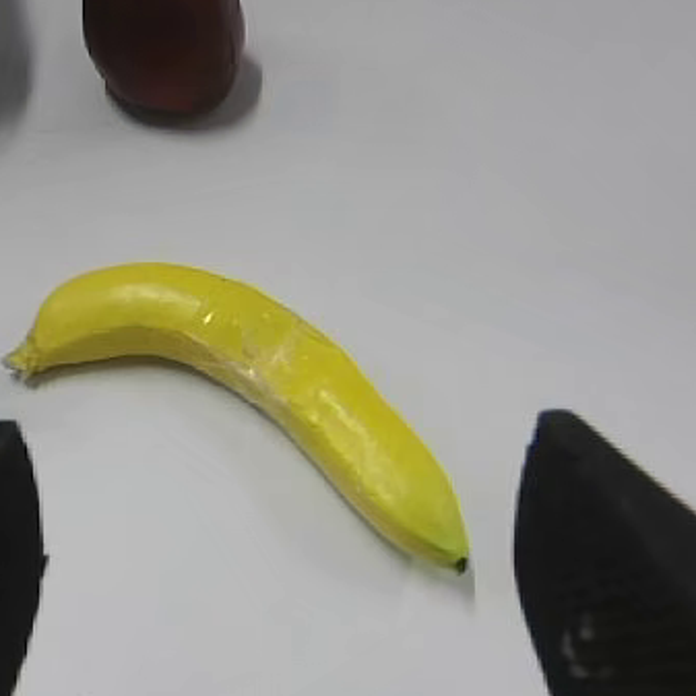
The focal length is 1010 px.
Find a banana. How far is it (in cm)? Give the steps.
Location: (252, 374)
Opposite edges: (50, 293), (446, 473)
Apparent span = √((446 - 50)² + (473 - 293)²) = 435 px
True span ≈ 16.5 cm
Depth = focal length × true span / apparent span = 1010 × 16.5 / 435 = 38.3 cm
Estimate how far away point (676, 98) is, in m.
0.491
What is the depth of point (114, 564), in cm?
35.5
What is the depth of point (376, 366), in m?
0.400
